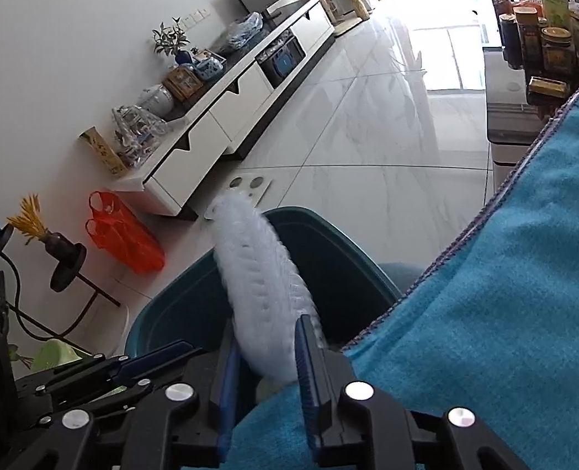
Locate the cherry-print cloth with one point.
I don't see any cherry-print cloth in this image.
